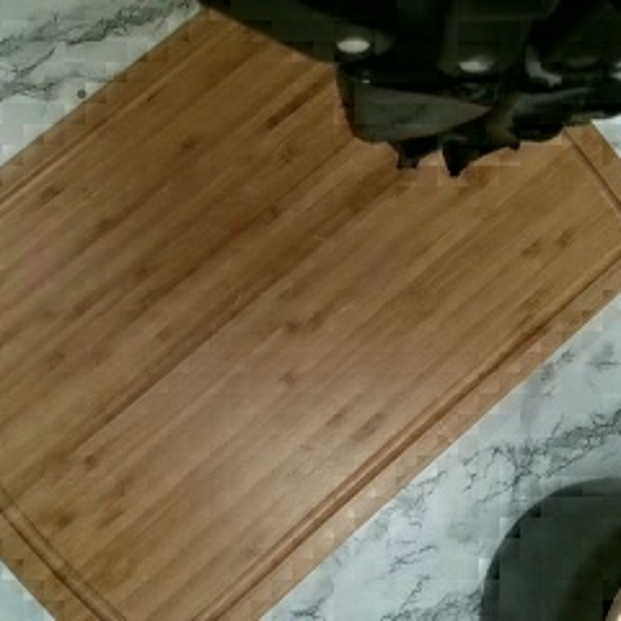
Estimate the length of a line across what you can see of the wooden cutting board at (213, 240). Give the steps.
Real size ≈ 29.3 cm
Edge pixels: (96, 97), (409, 479)
Size in pixels = √((409 - 96)² + (479 - 97)²) = 494 px
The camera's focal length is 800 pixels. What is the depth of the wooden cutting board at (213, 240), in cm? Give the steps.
Distance = focal length · real size / size in pixels = 800 · 29.3 / 494 = 47.4 cm
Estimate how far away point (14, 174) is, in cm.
48.0
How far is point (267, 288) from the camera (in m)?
0.464
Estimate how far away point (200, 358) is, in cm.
45.8
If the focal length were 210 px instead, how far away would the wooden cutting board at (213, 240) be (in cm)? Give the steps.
Distance = focal length · real size / size in pixels = 210 · 29.3 / 494 = 12.5 cm
